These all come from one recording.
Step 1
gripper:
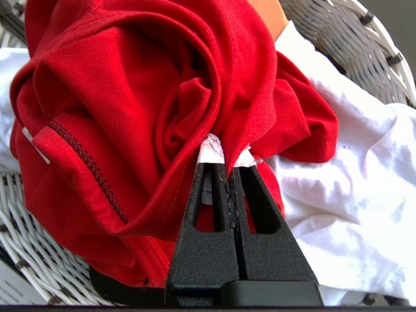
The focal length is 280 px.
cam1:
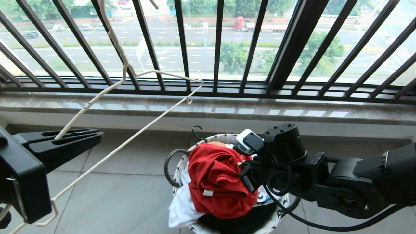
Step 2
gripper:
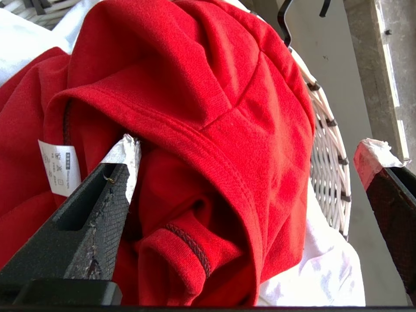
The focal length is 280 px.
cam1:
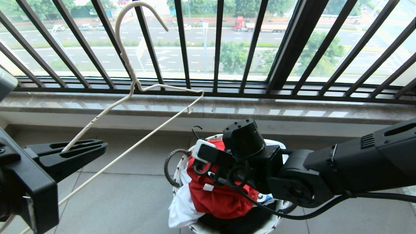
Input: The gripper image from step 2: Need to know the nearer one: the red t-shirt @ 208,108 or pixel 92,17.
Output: The red t-shirt @ 208,108 sits closer.
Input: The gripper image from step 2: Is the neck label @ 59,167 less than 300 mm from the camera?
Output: Yes.
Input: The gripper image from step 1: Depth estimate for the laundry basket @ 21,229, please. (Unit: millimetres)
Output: 250 mm from the camera.
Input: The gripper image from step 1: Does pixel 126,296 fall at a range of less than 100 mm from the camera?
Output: No.
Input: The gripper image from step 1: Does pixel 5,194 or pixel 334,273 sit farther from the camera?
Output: Pixel 5,194 is the farther one.
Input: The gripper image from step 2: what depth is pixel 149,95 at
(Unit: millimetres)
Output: About 128 mm from the camera.
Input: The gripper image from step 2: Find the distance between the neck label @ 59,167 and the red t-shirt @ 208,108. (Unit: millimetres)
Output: Roughly 78 mm in a straight line.
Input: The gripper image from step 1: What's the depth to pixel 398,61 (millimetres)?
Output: Around 214 mm.
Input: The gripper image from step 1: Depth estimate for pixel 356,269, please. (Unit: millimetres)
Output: Roughly 209 mm.
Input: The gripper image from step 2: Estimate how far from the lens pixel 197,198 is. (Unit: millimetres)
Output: Around 119 mm.
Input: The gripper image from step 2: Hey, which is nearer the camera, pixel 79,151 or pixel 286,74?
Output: The nearer one is pixel 79,151.
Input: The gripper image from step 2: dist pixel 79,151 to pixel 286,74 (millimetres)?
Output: About 132 mm, straight-line.
